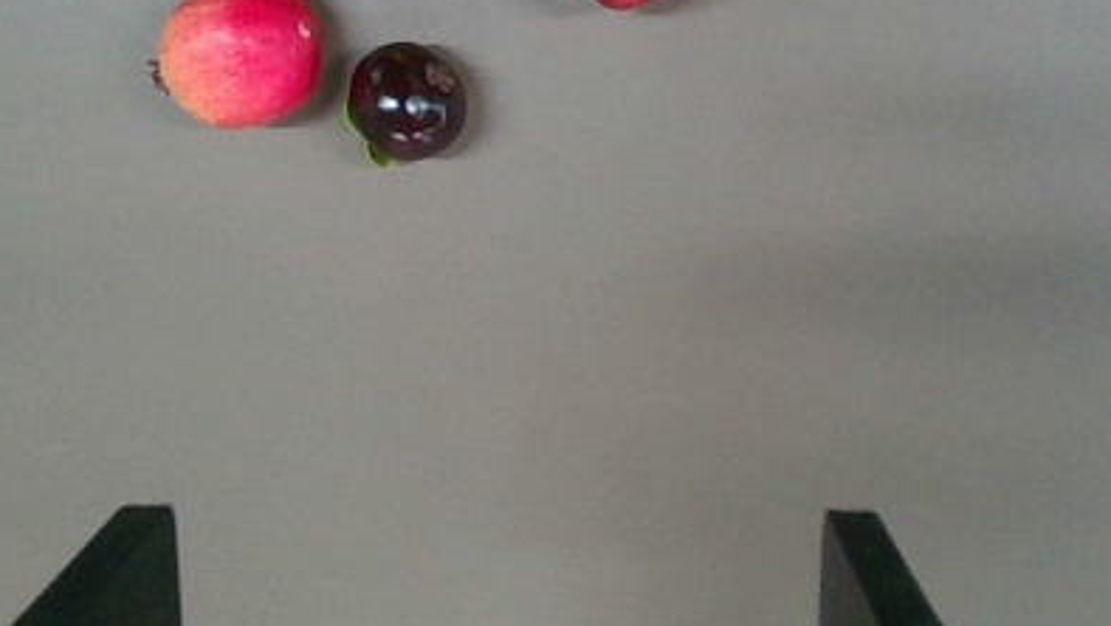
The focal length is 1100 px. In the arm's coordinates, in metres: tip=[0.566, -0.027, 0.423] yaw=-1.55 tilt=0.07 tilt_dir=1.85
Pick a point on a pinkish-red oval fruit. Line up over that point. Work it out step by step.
Pinkish-red oval fruit: pixel (241, 43)
Going straight down, the gripper lands at: (605, 183)
Error right in the image: about -0.171 m
Error up in the image: about 0.078 m
Image right, in the arm's axes = (cos(yaw), sin(yaw)) = (cos(-1.55), sin(-1.55)) = (0.021, -1.000)
Image up, in the arm's axes = (-sin(yaw), cos(yaw)) = (1.000, 0.021)
Move = error right * image right + error up * image up = -0.171 * (0.021, -1.000) + 0.078 * (1.000, 0.021) = (0.074, 0.173) m
Target = tip + move = (0.566, -0.027) + (0.074, 0.173) = (0.640, 0.146) m
Length of the move = sqrt(0.074^2 + 0.173^2) = 0.188 m
Lined up to begin with (within 0.02 m)? 0.188 >= 0.02, so no
